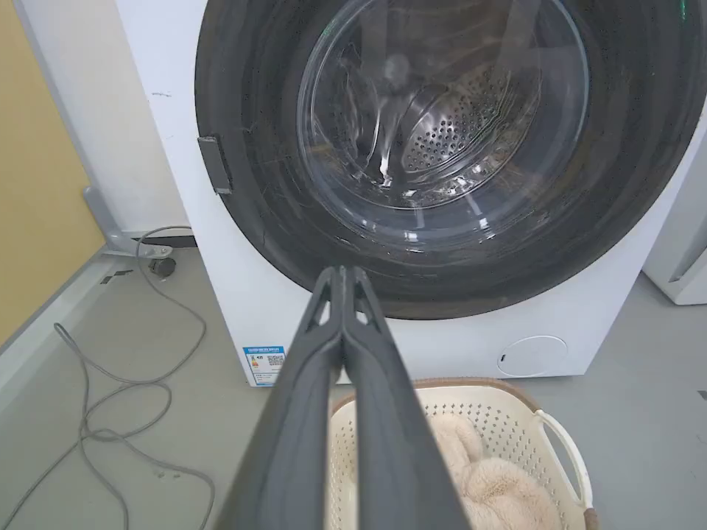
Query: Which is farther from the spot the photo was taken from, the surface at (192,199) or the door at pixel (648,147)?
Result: surface at (192,199)
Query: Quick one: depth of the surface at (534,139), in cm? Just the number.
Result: 42.7
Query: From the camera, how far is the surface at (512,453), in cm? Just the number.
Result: 49.8
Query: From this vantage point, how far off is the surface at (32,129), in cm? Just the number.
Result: 77.7
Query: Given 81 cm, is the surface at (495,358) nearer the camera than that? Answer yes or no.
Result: Yes
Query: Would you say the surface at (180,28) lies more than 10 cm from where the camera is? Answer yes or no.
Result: Yes
